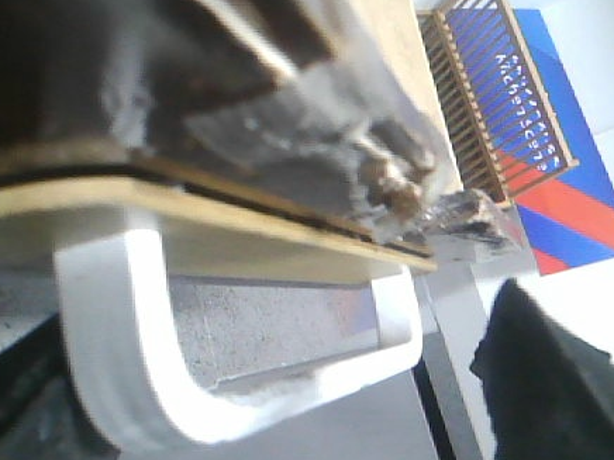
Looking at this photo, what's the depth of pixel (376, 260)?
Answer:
193 millimetres
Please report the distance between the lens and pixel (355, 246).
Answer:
169 millimetres
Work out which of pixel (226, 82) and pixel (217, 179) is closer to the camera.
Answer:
Pixel (226, 82)
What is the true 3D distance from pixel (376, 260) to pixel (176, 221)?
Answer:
105 millimetres
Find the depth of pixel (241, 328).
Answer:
445 millimetres
